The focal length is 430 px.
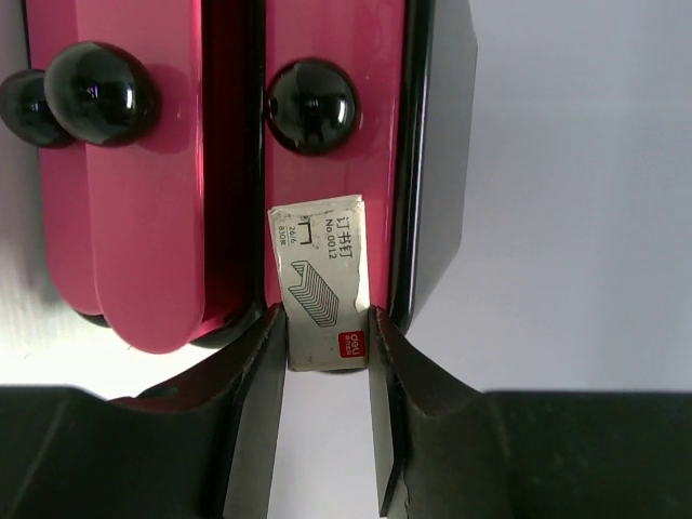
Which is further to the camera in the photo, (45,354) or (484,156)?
(484,156)

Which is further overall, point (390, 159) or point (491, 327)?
point (491, 327)

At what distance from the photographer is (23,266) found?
201mm

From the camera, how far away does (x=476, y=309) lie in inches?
14.91

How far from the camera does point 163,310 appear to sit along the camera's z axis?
155 mm

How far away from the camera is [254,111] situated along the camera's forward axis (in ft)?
0.52

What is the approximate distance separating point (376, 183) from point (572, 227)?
258 mm

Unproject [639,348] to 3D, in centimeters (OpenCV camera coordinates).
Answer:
(23.7, 6.7, 33.9)

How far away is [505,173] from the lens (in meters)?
0.35

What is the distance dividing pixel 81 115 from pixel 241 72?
0.06 m

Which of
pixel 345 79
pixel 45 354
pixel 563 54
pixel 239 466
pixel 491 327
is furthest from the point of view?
pixel 491 327

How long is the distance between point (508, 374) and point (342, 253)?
0.30m

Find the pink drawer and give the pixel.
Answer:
(325, 195)

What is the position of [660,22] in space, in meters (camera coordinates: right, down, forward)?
(0.222, -0.173, 0.297)

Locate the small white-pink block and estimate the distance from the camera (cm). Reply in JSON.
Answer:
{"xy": [322, 283], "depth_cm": 13.6}

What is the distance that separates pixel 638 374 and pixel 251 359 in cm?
36.6

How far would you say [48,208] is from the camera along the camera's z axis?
0.19m

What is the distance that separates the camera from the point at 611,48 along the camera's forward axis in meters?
0.31

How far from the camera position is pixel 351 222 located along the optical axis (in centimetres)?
13.3
